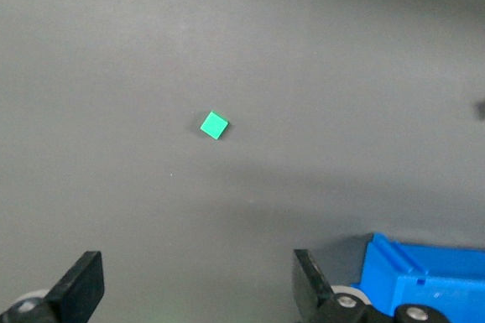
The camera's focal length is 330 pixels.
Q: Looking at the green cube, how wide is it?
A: ~3.6cm
